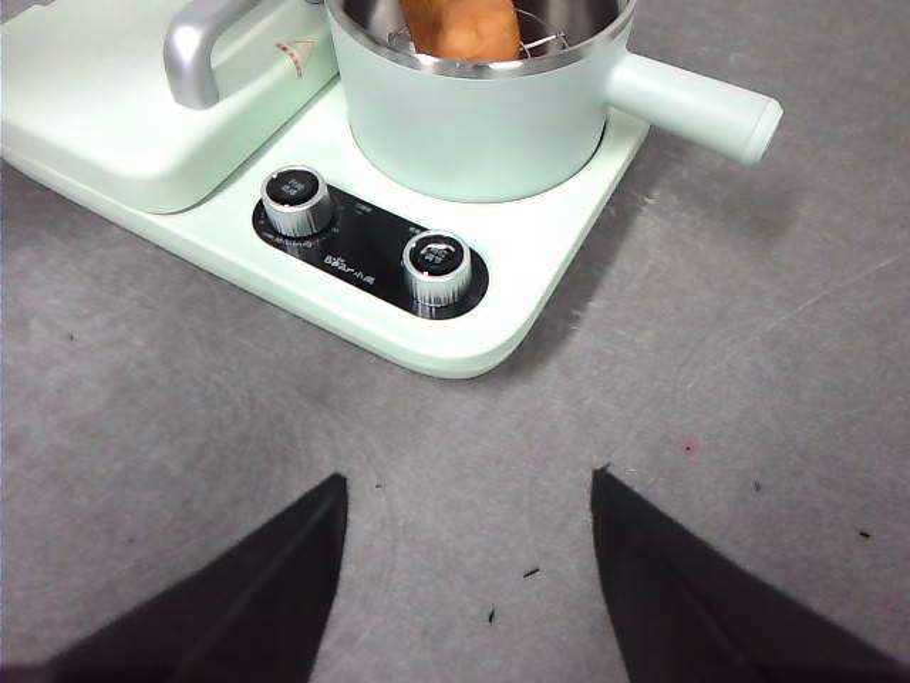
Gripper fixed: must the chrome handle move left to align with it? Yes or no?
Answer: No
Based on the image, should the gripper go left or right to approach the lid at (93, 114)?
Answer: Left
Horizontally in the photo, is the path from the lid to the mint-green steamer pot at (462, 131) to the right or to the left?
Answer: Right
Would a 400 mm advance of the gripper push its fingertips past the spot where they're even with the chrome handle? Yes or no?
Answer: Yes
